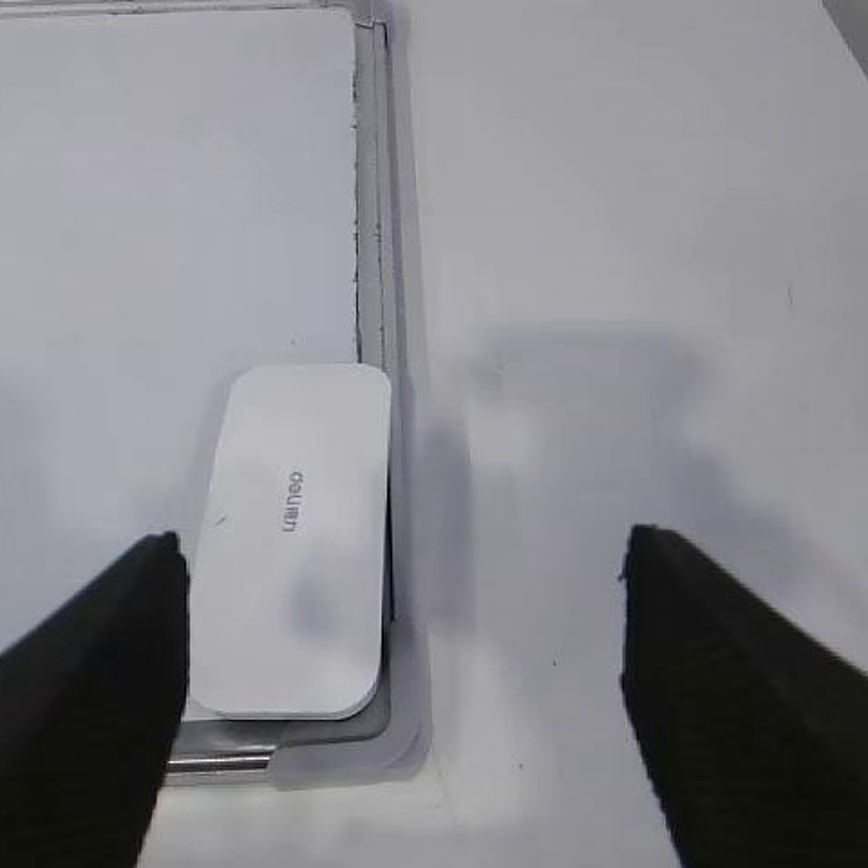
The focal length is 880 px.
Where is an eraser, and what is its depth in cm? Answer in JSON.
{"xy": [292, 566], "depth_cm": 27.9}
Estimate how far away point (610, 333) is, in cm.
38.6
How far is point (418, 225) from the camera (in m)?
0.427
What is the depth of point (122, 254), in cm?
41.6
